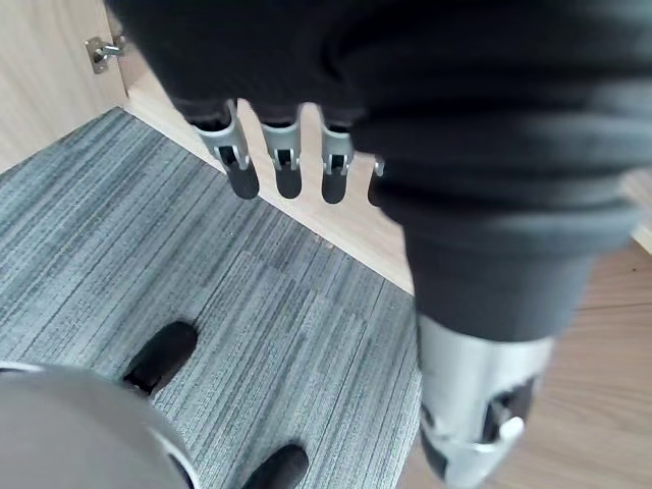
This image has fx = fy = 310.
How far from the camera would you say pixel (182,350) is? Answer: 0.513 m.
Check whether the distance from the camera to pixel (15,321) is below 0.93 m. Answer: Yep.
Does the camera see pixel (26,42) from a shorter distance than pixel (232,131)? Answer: Nope.
